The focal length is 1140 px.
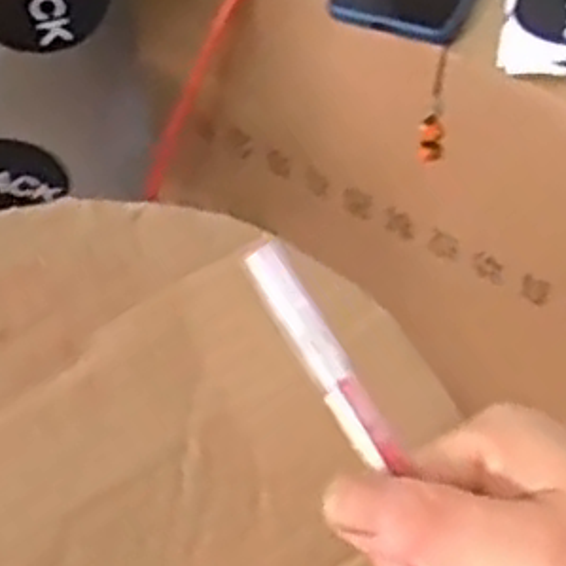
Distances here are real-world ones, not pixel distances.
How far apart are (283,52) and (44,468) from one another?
44.0 cm

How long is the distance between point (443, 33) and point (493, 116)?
55 millimetres

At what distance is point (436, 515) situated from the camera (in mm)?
288

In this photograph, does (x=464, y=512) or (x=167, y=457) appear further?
(x=167, y=457)

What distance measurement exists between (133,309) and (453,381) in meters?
0.49

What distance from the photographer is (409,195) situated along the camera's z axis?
0.72 meters

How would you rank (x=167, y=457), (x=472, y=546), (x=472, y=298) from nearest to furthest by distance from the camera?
(x=472, y=546) < (x=167, y=457) < (x=472, y=298)

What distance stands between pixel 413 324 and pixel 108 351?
481 millimetres

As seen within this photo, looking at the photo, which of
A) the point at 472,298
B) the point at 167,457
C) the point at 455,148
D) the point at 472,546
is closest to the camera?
the point at 472,546

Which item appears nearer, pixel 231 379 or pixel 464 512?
pixel 464 512

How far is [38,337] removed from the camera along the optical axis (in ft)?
1.12

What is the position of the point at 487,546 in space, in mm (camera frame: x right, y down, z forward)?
(51, 65, 284)

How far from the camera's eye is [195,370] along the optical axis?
1.165ft

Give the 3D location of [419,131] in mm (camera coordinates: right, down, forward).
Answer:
(82, -91, 677)

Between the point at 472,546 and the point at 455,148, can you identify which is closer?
the point at 472,546

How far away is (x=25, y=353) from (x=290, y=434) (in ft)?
0.28

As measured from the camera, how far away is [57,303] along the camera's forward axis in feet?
1.13

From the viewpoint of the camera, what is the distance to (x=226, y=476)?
1.164 feet

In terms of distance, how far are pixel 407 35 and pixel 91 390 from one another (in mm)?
367

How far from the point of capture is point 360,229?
772 millimetres

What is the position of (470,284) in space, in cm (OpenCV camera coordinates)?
(12.2, 0.1, 73.6)

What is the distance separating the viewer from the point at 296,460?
361 millimetres

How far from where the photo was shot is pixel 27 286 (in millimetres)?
340
